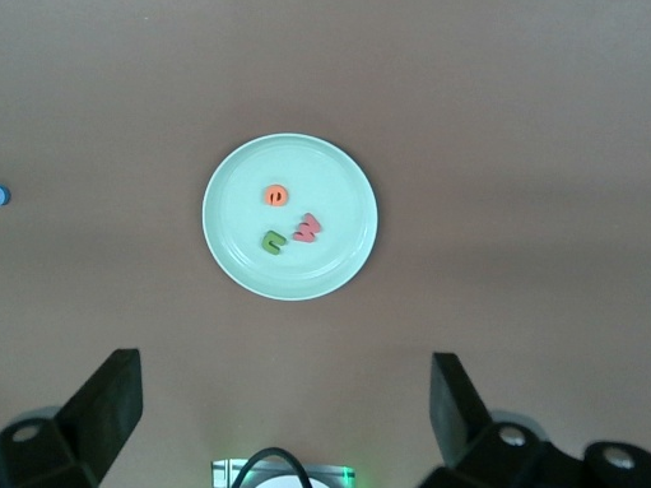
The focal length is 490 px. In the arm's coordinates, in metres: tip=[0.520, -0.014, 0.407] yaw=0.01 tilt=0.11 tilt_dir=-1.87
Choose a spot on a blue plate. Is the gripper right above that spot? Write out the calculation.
Blue plate: at (326, 185)
Where the gripper would land: (321, 157)
Gap right in the picture ≈ 0.005 m
Gap up in the picture ≈ -0.032 m
Picture right, in the arm's axes = (cos(yaw), sin(yaw)) = (cos(0.01), sin(0.01)) = (1.000, 0.010)
Picture up, in the arm's axes = (-sin(yaw), cos(yaw)) = (-0.010, 1.000)
Move = gap right × picture right + gap up × picture up = 0.005 × (1.000, 0.010) + (-0.032) × (-0.010, 1.000) = (0.005, -0.032) m
New position = tip + move = (0.520, -0.014) + (0.005, -0.032) = (0.525, -0.046) m
Distance to move = √(0.005² + (-0.032)²) = 0.032 m
Lined up (within 0.02 m)? 0.032 ≥ 0.02, so no
